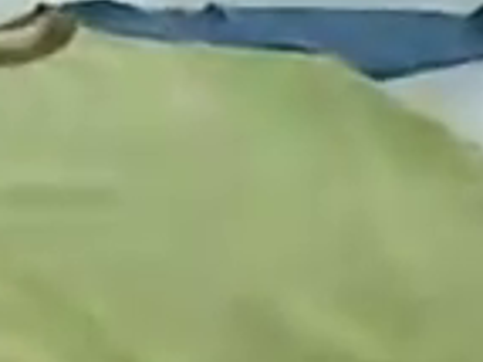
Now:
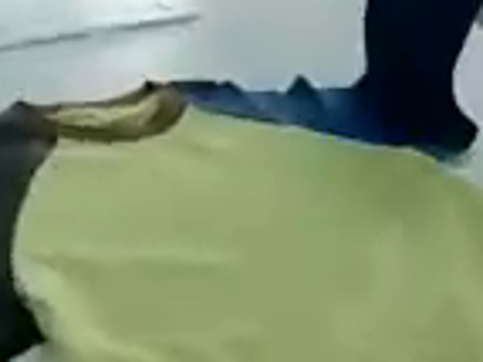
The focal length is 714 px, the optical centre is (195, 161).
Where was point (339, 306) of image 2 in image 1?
[231, 229]
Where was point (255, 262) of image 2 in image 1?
[139, 184]
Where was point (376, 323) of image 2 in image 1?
[273, 247]
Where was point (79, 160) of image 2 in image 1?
out of view
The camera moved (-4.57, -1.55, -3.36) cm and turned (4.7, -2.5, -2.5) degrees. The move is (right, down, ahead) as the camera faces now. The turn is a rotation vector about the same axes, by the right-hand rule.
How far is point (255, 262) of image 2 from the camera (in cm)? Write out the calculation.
Same point in image 1: (139, 184)
Lens distortion: small
With the camera's turn undone = (139, 184) rotated by (-4.7, 2.5, 2.5) degrees = (168, 241)
Disparity in x = 168 - 255 = -87 px
Pixels from centre = 168 - 195 = -27 px
Depth = (focal length · move right - pixels from centre · move ahead) / disparity = (714 · (-4.57) - (-27) · (-3.36)) / (-87) = (-3262.98 - 90.72) / (-87) = -3353.7 / (-87) = 38.5 cm
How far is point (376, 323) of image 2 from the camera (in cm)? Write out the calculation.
Same point in image 1: (273, 247)
Lens distortion: too large to triangulate
Depth ≈ 35.3 cm
